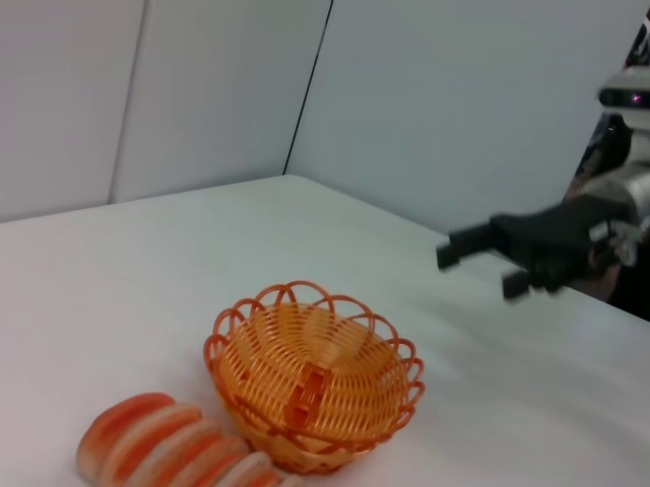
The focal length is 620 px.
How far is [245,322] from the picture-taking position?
1.241 ft

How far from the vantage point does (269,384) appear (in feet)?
1.217

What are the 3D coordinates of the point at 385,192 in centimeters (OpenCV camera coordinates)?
(9.7, -7.9, 89.3)

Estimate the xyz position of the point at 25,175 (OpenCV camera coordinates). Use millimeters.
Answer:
(-232, -57, 497)

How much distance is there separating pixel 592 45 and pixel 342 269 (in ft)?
1.381

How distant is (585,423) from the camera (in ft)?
1.560

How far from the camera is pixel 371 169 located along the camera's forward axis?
89.4 centimetres

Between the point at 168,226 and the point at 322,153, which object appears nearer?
the point at 168,226

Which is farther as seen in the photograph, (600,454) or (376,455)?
(600,454)

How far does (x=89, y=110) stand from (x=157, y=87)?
87 mm

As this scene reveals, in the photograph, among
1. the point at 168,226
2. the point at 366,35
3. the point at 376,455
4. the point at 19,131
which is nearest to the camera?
the point at 376,455

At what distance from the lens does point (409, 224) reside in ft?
2.853

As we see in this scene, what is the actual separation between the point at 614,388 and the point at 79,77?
0.529 meters

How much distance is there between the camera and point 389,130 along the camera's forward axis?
2.857ft

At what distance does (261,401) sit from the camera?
35.3 cm

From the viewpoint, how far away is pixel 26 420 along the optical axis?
0.300 meters

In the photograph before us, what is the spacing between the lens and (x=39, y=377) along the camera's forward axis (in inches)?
13.08

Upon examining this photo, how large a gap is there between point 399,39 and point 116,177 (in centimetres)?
44.3

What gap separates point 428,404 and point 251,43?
0.472m

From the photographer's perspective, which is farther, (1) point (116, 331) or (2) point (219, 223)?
(2) point (219, 223)

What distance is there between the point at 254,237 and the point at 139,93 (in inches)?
6.89

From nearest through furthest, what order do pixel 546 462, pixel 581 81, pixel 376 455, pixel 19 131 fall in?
pixel 376 455, pixel 546 462, pixel 19 131, pixel 581 81

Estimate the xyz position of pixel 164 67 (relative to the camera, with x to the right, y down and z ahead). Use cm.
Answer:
(-14.7, -17.1, 59.3)
